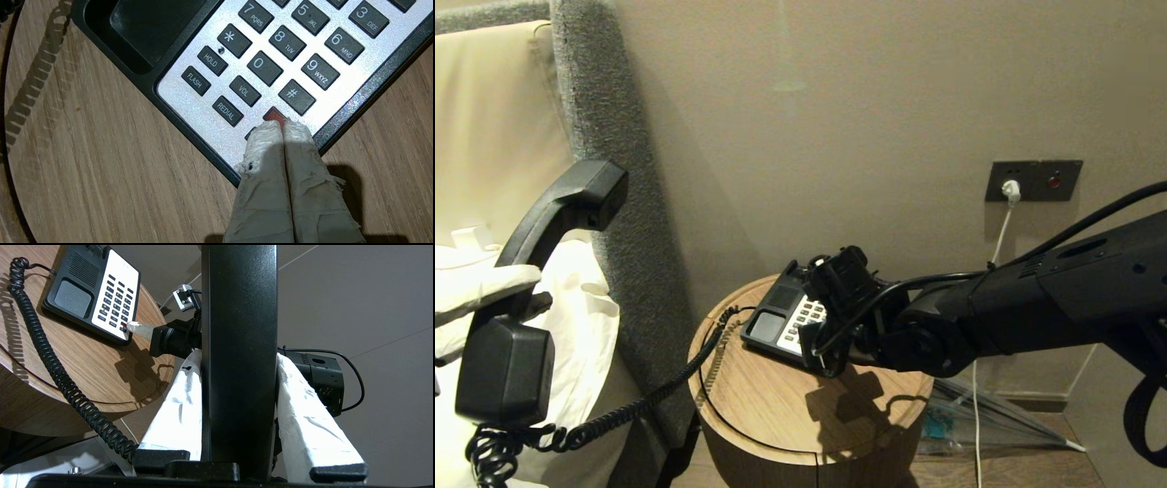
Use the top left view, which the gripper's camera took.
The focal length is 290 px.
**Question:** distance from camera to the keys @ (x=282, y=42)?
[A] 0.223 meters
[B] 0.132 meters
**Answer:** B

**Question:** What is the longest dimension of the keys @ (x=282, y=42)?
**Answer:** 0.015 meters.

